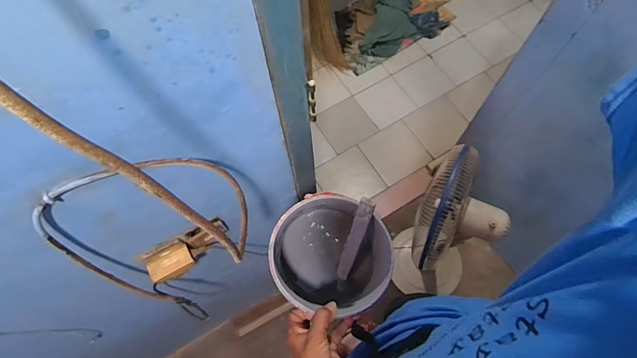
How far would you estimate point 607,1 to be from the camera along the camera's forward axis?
960mm

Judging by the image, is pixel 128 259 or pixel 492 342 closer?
pixel 492 342

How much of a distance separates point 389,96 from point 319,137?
1.849ft

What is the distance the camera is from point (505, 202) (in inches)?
66.37

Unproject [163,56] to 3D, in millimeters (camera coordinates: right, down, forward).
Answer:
(-164, -129, 393)

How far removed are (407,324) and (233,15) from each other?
0.51 meters

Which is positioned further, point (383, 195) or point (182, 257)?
point (383, 195)

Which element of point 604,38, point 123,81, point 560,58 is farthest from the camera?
point 560,58

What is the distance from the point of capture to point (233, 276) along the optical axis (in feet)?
4.47

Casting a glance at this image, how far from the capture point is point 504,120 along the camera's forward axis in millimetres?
1515

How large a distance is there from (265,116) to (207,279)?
785 millimetres

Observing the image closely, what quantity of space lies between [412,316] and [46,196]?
21.99 inches

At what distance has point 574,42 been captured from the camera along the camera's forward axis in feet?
3.64

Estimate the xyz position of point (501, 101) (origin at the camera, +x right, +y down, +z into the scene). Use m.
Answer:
(0.734, -0.310, 1.495)

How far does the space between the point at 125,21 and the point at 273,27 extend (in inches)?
6.50

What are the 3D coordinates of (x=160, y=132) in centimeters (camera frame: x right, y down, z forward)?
(-20.9, -6.1, 49.2)

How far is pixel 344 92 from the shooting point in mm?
2379

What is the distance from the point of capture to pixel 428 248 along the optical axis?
109.9 centimetres

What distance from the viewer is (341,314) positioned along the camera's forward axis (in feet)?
1.74

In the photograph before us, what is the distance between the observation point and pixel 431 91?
2441 mm

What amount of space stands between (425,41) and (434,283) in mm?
1626

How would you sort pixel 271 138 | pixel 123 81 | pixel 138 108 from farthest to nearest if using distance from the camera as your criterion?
1. pixel 271 138
2. pixel 138 108
3. pixel 123 81

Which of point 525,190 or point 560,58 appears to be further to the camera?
point 525,190
